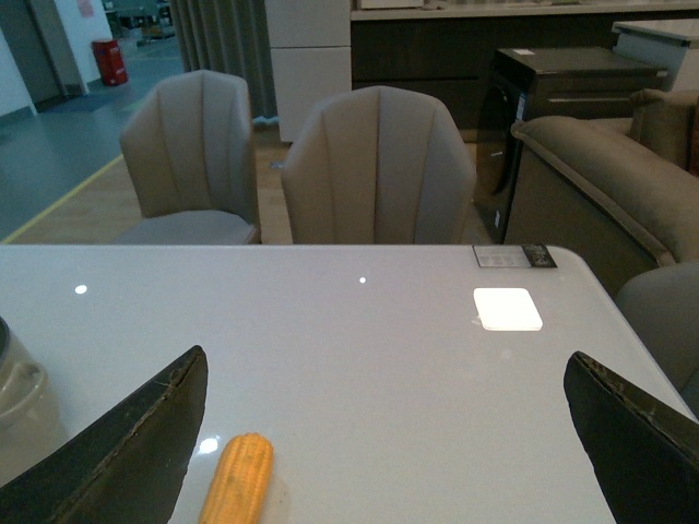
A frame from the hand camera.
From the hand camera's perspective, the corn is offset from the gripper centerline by 284 mm down.
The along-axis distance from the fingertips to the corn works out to 140 mm.
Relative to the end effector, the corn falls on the left.
